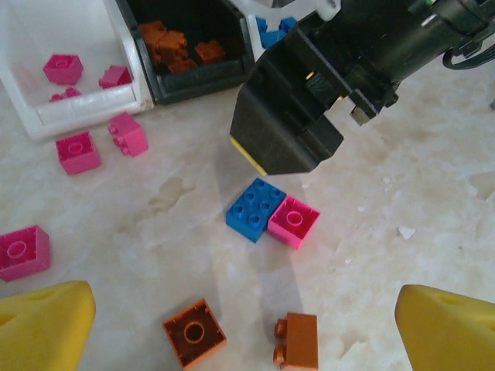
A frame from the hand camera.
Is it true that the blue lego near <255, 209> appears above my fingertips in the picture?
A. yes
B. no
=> A.
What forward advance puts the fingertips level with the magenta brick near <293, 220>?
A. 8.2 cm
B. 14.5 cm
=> B.
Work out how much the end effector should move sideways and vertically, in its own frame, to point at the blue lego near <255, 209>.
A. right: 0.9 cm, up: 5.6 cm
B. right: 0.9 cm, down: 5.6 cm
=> B.
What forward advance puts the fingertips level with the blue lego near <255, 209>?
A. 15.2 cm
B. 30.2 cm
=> A.
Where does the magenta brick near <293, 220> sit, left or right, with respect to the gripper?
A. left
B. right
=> B.
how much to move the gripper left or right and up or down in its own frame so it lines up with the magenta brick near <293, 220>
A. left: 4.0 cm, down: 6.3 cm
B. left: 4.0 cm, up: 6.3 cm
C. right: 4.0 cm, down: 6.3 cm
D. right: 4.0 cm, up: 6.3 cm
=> C.
